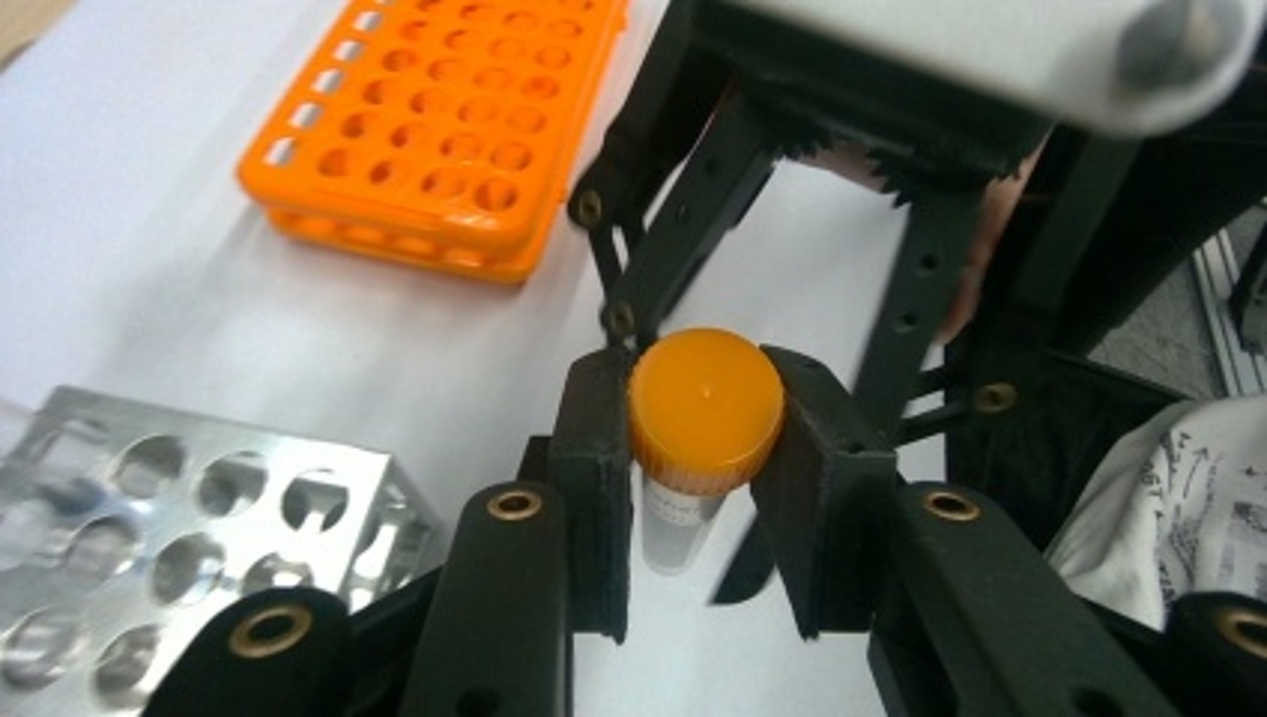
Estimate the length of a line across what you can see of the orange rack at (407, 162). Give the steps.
Physical span ≈ 12.7 cm
Edges: (293, 81), (575, 146)
Span in pixels = √((575 - 293)² + (146 - 81)²) = 289 px
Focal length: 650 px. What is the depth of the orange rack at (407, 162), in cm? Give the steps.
Depth = focal length · physical span / span in pixels = 650 · 12.7 / 289 = 28.6 cm
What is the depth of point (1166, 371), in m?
1.100
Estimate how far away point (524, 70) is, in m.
0.301
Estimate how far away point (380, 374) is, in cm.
27.5
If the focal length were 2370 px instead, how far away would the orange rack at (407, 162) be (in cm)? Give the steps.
Depth = focal length · physical span / span in pixels = 2370 · 12.7 / 289 = 104.1 cm
